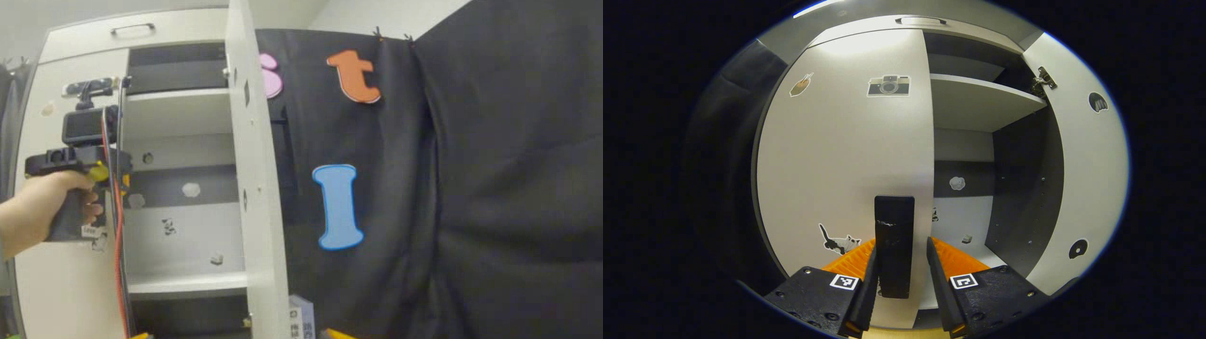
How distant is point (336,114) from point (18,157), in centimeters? About 95.2cm.
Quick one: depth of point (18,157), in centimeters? About 42.8cm.
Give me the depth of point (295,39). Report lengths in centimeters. About 118.0cm.
